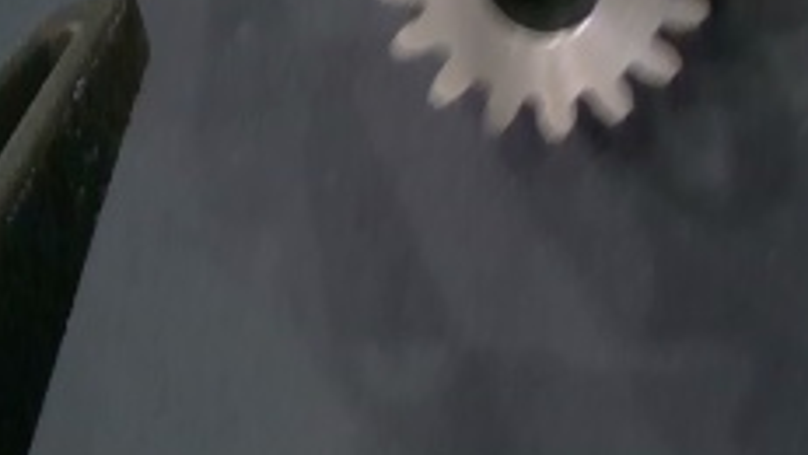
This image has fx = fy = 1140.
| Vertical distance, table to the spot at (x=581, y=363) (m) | 0.00 |
